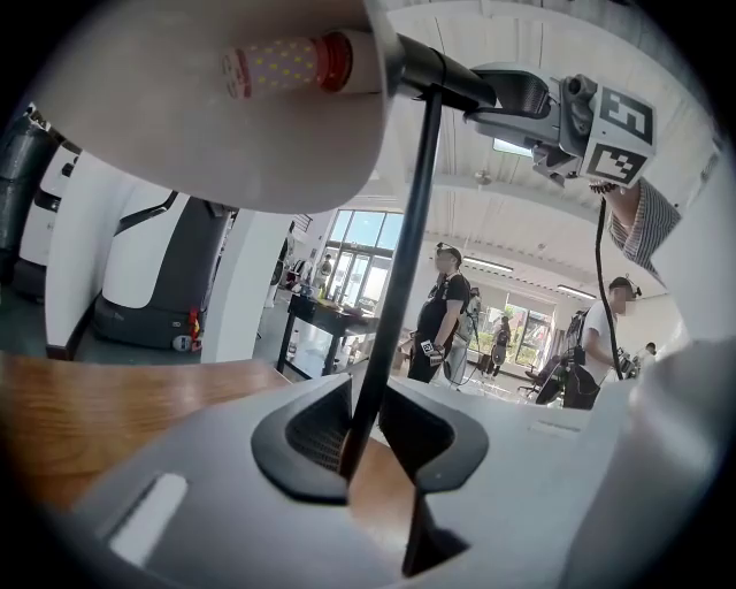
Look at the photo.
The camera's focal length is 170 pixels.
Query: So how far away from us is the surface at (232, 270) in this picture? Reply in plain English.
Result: It's about 2.2ft away.
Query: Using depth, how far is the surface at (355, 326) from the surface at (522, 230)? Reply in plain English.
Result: They're about 10.9ft apart.
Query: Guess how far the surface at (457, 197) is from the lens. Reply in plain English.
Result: It's about 7.8ft away.
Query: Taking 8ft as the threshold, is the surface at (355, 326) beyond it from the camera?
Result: Nope
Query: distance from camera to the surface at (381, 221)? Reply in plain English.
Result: Roughly 22.3ft.
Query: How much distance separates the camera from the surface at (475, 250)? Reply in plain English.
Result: The surface at (475, 250) sits about 11.4ft away.
